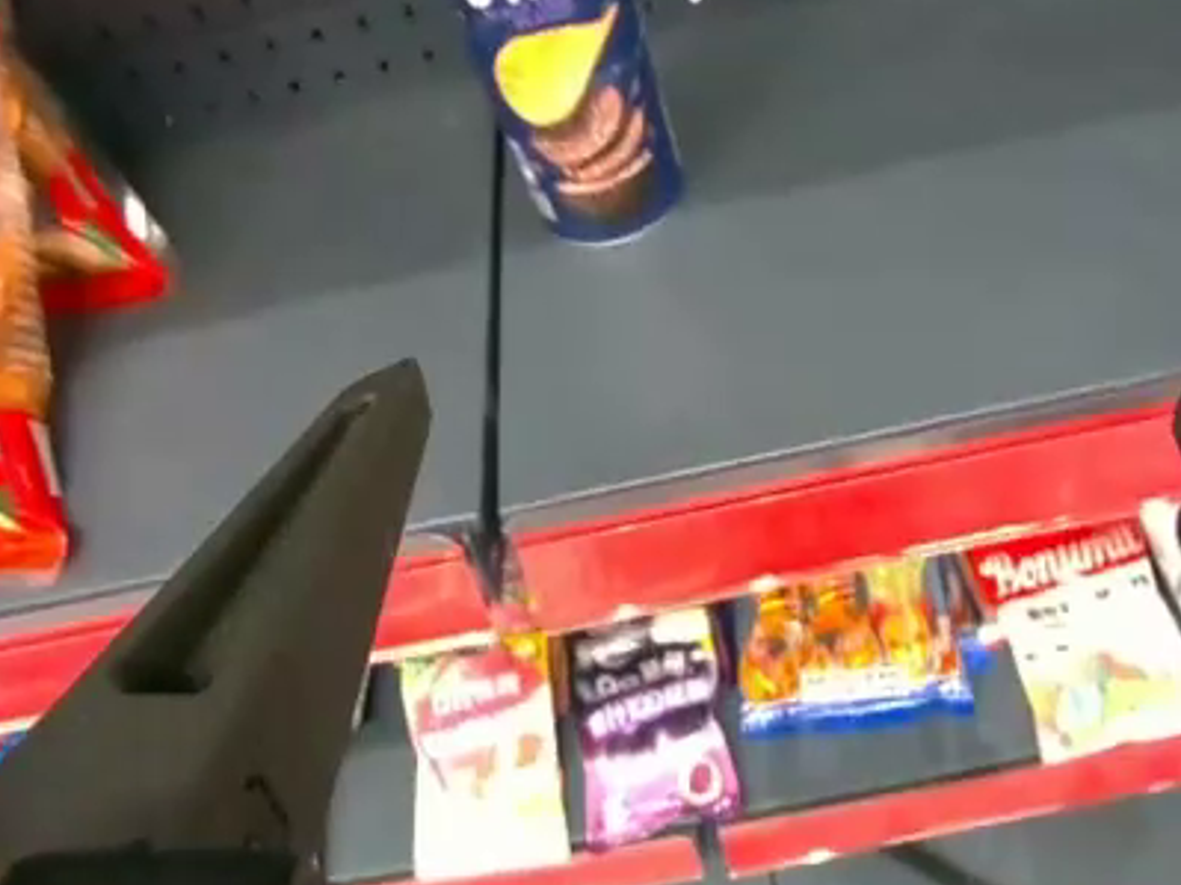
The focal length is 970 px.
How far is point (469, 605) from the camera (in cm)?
34.1
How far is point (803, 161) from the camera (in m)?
0.42
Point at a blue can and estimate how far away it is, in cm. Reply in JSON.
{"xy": [546, 57], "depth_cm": 33.8}
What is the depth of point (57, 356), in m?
0.43
